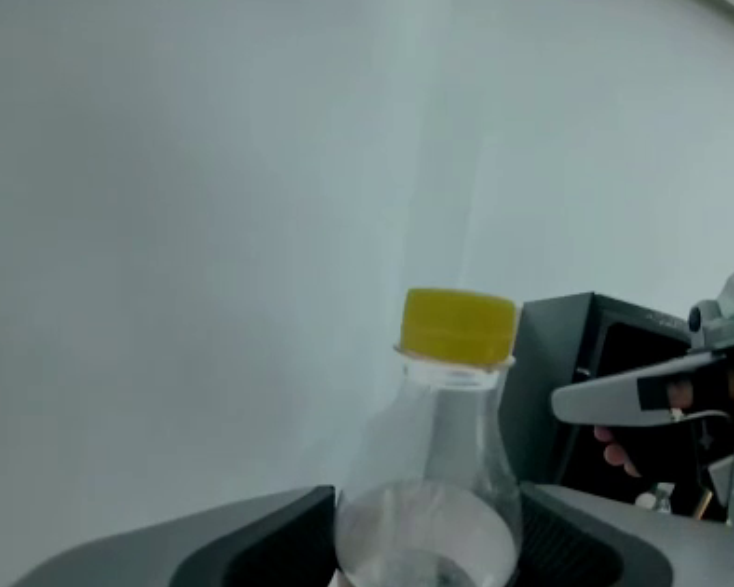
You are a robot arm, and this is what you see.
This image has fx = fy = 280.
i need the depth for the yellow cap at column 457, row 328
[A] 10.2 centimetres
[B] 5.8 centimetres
[B] 5.8 centimetres
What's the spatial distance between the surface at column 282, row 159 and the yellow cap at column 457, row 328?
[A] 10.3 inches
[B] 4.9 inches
[A] 10.3 inches
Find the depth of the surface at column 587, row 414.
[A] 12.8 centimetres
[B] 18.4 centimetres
[A] 12.8 centimetres
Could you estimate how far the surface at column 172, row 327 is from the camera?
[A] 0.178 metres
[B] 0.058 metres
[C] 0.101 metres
[A] 0.178 metres
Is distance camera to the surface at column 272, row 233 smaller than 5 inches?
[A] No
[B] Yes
[A] No
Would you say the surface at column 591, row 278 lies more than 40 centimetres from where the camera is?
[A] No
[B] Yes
[B] Yes
